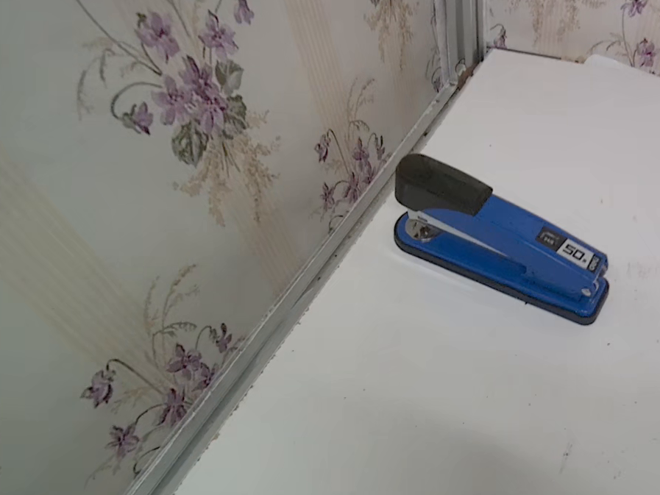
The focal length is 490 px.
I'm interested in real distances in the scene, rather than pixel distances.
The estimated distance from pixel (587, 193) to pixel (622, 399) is 169 mm.
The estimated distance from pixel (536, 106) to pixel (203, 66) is 283 mm.
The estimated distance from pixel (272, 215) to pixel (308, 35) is 125 mm.
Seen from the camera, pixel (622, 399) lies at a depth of 242 mm.
